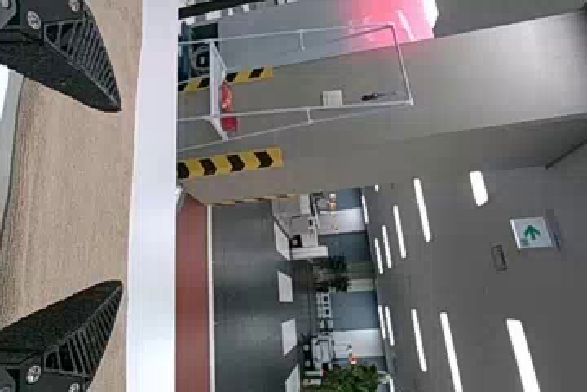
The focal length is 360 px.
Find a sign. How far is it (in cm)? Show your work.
Location: (532, 232)
Edges: (532, 217), (533, 246)
Span in pixels = √((533 - 532)² + (246 - 217)²) = 29 px
True span ≈ 21.9 cm
Depth = focal length · true span / span in pixels = 360 · 21.9 / 29 = 271.9 cm
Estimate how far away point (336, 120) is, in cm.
221.3
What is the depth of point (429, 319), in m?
6.689
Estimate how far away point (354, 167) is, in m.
2.443
